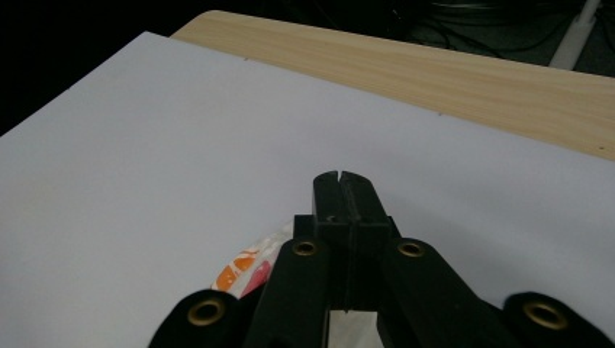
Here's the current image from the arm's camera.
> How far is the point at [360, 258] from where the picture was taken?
Around 0.079 m.
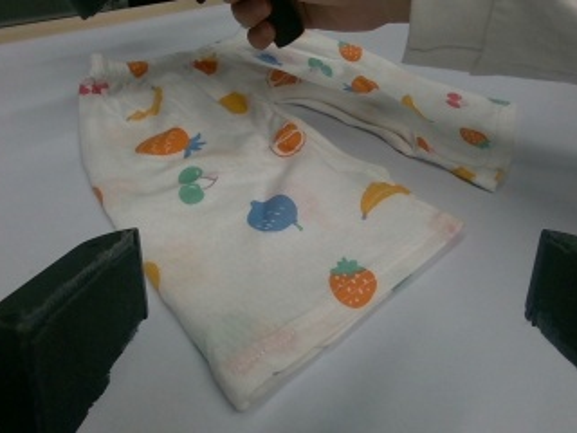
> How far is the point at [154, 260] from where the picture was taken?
Around 0.190 m.
